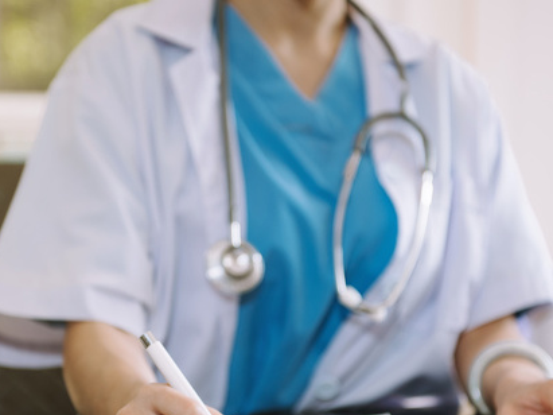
Given the silver pen and the lab coat sleeve at pixel (70, 220), return the one farther from the camera.
the lab coat sleeve
Range to the point at (238, 377)?
1.41 metres
What's the distance to the point at (485, 237) from the camera position?
1.51 metres
How far apart, point to point, are the silver pen at pixel (187, 391) and the lab coat sleeve at pixel (70, 220)?
0.34 metres
Find the distance between the point at (125, 73) and the camera.
1.40 metres
